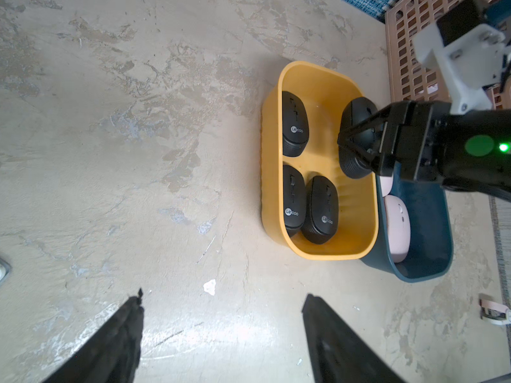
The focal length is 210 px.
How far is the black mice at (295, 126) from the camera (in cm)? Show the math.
Real size ≈ 9.2 cm
Opposite edges: (294, 95), (296, 156)
Size in the image = √((296 − 294)² + (156 − 95)²) = 61 px
Distance from the camera = focal length × real size ÷ size in the image = 210 × 9.2 ÷ 61 = 31.7 cm
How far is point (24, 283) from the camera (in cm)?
20.6
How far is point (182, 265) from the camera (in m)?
0.259
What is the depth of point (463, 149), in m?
0.171
